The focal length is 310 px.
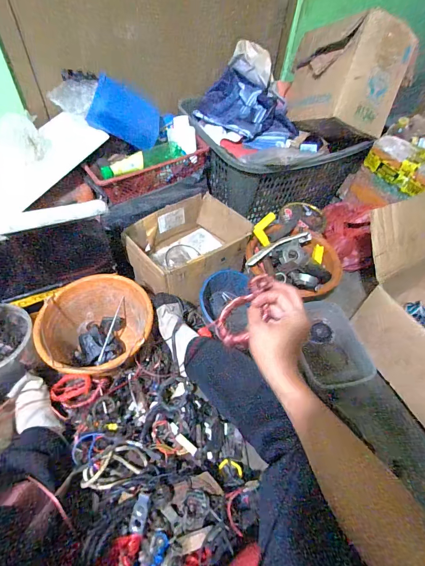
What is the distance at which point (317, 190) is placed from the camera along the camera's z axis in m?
1.055

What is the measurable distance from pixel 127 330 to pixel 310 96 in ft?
2.905

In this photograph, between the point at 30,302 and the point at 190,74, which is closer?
the point at 30,302

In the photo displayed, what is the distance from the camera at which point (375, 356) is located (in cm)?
80.2

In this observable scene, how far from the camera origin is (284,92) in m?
1.066

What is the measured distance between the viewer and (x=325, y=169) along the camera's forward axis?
100.8cm

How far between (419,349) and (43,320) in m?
0.843

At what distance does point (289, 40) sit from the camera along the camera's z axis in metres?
1.088

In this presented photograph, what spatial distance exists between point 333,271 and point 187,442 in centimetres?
57.4

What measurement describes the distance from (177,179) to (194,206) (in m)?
0.097

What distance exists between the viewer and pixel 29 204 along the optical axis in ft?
2.368

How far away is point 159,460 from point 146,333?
262 millimetres

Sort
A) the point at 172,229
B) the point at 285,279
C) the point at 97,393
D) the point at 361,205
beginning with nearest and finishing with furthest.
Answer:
the point at 97,393
the point at 285,279
the point at 172,229
the point at 361,205

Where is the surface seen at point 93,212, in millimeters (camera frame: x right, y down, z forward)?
(-245, -145, 642)

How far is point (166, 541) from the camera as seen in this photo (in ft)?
1.867

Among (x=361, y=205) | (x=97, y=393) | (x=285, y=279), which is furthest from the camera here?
(x=361, y=205)

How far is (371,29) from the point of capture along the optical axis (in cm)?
77.9

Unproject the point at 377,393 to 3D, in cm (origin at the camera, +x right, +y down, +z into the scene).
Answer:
(43.0, 28.8, 81.3)

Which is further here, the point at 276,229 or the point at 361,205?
the point at 361,205

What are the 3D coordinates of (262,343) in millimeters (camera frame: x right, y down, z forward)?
(67, 81, 418)

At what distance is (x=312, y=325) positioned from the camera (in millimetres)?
930

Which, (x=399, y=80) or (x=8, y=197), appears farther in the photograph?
(x=399, y=80)

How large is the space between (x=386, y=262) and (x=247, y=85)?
708 mm
